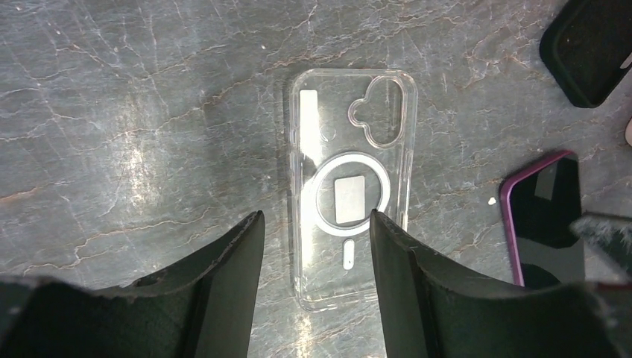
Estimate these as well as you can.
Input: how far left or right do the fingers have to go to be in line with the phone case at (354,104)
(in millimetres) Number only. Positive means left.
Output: -22
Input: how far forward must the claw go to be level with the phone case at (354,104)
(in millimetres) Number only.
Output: 76
